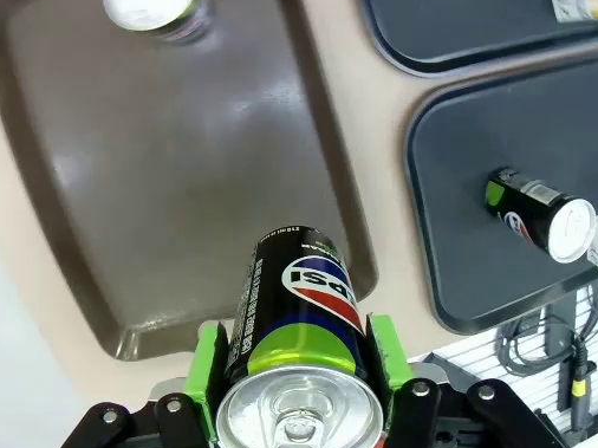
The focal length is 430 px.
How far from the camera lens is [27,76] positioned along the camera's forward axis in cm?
32.6

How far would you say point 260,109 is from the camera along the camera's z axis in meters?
0.354

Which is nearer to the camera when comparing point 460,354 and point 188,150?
point 188,150

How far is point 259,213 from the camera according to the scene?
385 millimetres

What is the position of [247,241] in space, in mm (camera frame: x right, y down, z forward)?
(-47, 16, 394)

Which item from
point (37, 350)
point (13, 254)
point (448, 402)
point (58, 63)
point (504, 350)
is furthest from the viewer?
point (504, 350)

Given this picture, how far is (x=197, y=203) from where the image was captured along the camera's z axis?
379 millimetres

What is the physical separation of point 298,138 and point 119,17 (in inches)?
7.42

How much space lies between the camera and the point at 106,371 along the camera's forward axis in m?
0.443

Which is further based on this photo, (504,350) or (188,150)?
(504,350)

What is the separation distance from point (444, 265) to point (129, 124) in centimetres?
33.2

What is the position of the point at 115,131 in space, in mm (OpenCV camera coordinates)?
(-163, -82, 351)

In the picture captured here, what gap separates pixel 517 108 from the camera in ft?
1.216

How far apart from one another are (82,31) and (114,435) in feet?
1.140

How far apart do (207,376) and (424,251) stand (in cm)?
32.1

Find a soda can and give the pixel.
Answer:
(303,285)

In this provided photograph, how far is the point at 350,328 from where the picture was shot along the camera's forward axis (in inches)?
5.33

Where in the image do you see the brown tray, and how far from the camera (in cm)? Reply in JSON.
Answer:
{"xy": [138, 161], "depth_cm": 36.2}

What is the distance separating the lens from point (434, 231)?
1.332 feet
